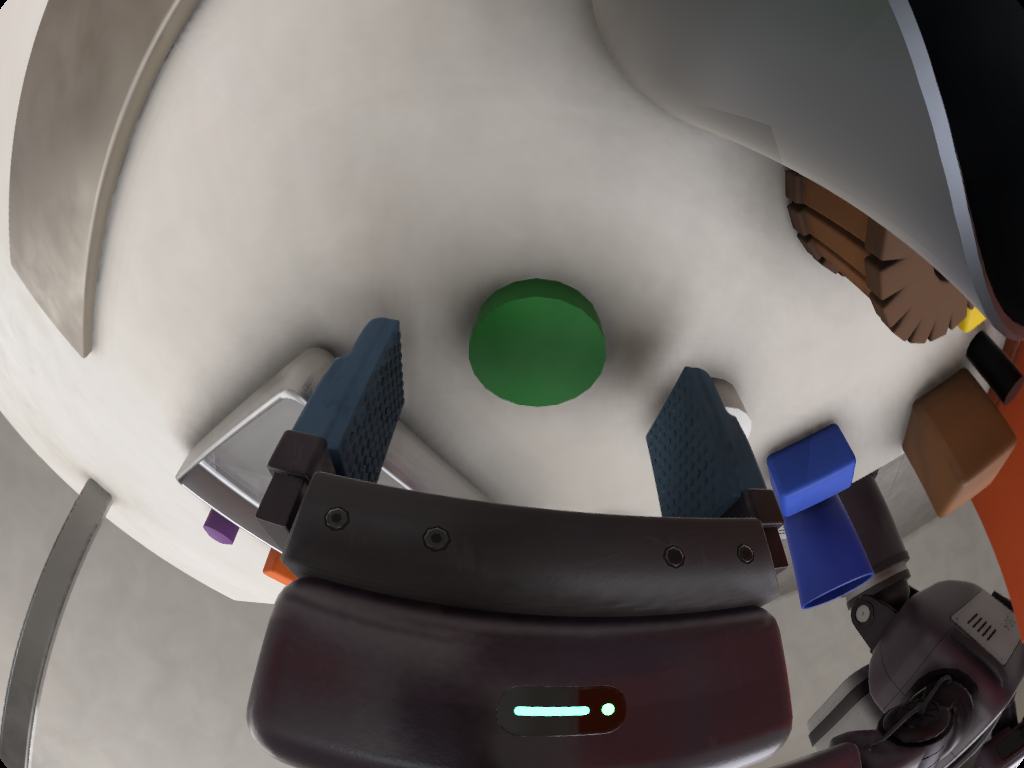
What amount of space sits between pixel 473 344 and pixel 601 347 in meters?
0.043

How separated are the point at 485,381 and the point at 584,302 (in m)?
0.046

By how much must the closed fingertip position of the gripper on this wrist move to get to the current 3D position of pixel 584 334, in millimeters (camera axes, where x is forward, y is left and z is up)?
(-7, -15, 17)

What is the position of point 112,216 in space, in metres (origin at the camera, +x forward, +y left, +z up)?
(0.099, 0.195, 0.082)

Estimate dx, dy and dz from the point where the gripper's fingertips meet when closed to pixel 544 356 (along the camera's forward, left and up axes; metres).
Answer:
(0.000, -0.002, 0.010)

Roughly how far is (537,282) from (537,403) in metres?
0.047

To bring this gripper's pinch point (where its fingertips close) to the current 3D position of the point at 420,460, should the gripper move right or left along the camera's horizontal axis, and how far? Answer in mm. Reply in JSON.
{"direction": "left", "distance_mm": 53}

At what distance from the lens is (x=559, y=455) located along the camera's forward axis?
188mm

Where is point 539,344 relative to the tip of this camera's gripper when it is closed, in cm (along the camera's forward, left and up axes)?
(-0.3, 0.0, 1.4)

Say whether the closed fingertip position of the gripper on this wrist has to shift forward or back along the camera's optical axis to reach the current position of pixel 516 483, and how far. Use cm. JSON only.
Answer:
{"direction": "forward", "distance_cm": 7.6}

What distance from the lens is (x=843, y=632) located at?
2428mm

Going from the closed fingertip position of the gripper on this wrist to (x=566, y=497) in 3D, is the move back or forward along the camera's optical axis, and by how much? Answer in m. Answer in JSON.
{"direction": "forward", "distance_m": 0.084}

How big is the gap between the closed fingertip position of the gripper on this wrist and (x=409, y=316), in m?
0.054

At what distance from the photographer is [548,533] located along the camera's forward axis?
6.3cm

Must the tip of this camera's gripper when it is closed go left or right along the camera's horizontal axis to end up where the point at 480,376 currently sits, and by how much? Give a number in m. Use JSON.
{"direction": "left", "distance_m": 0.020}

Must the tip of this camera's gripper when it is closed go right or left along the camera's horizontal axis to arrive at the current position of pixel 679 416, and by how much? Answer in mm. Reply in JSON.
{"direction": "right", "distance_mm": 47}

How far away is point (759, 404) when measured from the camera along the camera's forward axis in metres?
0.158

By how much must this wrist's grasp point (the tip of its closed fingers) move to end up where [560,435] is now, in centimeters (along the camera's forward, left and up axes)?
(4.7, -1.4, -2.4)

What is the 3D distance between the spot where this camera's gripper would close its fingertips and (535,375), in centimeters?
0.7

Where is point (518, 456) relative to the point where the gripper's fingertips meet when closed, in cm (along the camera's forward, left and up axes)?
(5.9, 0.6, -3.6)
